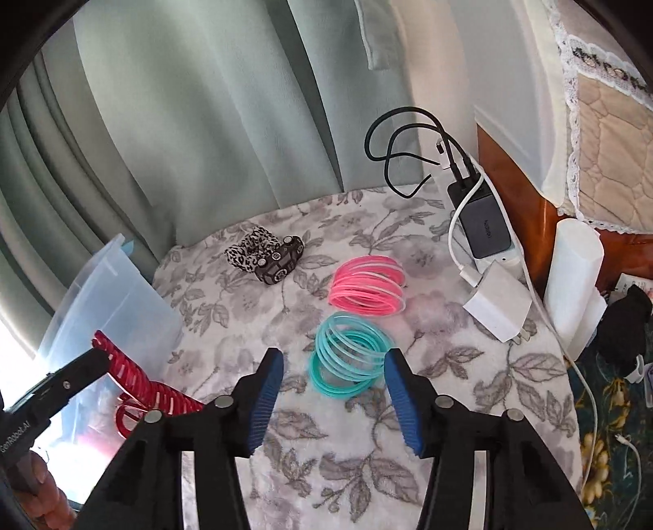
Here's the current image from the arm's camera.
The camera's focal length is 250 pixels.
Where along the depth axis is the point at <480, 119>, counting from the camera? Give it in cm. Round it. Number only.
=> 21
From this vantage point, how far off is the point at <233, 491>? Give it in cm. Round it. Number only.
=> 4
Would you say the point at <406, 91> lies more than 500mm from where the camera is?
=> No.
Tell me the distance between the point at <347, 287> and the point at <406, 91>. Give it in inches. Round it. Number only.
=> 11
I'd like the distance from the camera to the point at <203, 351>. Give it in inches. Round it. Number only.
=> 11
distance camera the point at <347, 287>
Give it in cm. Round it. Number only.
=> 21
